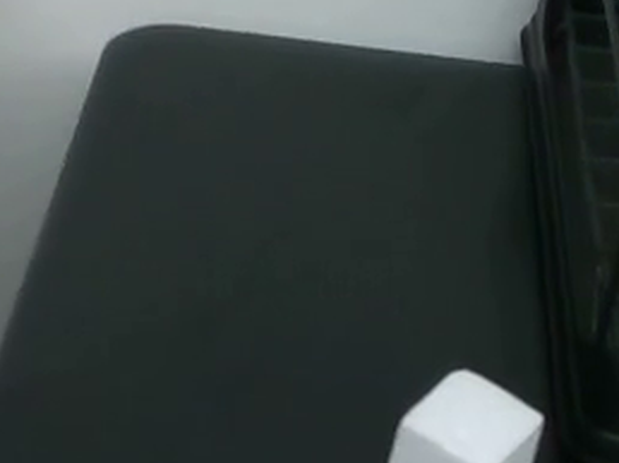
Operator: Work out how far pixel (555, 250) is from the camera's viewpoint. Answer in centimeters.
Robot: 55.6 cm
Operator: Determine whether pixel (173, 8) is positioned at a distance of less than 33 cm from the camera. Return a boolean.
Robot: false
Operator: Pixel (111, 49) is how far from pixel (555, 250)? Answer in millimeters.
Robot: 236 mm
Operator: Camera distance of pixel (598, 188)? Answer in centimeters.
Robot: 56.2 cm
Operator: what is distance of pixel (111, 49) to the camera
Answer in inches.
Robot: 26.5 in
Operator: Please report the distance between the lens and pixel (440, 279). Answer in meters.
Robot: 0.552 m
